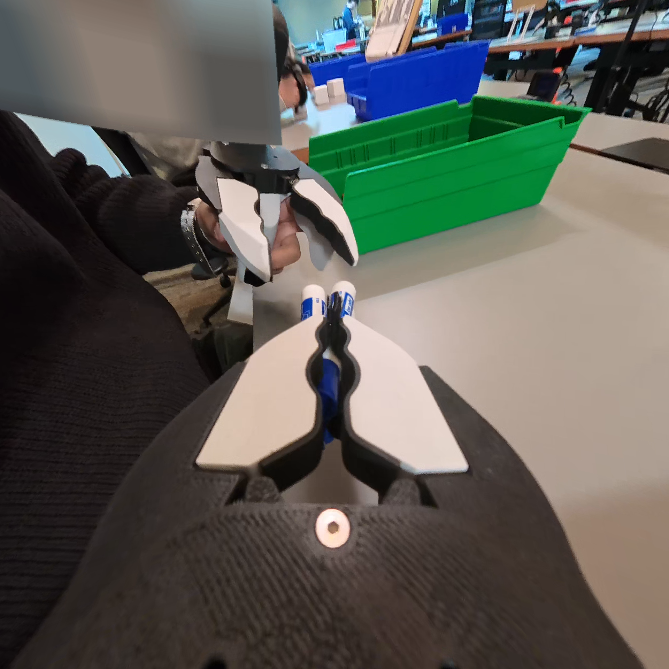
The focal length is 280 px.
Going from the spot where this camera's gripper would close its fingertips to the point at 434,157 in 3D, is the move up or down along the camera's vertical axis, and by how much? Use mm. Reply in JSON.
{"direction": "up", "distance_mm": 180}

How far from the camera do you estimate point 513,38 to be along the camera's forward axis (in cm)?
216.2

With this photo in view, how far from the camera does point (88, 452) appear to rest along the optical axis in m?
0.18

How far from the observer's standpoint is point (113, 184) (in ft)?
1.04

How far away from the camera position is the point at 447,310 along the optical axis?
275 mm

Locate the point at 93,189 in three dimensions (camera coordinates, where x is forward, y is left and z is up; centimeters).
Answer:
(31.1, 26.7, 16.1)

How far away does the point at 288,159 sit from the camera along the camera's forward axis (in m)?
0.24

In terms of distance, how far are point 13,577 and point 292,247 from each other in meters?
0.27

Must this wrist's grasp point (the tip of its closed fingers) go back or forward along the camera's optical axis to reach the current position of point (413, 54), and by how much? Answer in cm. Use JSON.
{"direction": "forward", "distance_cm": 61.5}

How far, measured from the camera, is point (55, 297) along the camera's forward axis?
0.22 meters

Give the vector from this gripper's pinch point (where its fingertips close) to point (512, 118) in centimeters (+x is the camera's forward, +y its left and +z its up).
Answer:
(24.9, -25.0, 29.7)

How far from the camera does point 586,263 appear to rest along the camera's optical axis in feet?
0.95

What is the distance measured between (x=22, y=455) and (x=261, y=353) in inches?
7.15

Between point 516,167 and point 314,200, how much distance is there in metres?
0.27

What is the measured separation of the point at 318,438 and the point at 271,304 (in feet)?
0.90

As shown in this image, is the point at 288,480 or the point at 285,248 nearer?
the point at 288,480

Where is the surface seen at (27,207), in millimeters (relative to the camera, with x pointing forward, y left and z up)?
(238, 261, 108)

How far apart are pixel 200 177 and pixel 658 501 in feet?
1.12

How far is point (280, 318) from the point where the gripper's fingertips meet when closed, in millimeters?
173

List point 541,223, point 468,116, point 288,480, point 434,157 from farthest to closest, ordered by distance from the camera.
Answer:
point 468,116 → point 541,223 → point 434,157 → point 288,480

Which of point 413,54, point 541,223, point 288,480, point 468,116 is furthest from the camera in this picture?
point 413,54

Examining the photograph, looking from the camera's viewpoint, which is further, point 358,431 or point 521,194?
point 521,194

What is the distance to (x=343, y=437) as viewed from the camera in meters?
0.08

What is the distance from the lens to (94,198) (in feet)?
1.01

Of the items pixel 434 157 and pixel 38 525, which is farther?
pixel 434 157

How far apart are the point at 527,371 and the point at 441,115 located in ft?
1.48

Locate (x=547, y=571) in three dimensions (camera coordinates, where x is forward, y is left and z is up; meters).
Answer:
(0.049, -0.037, -0.041)
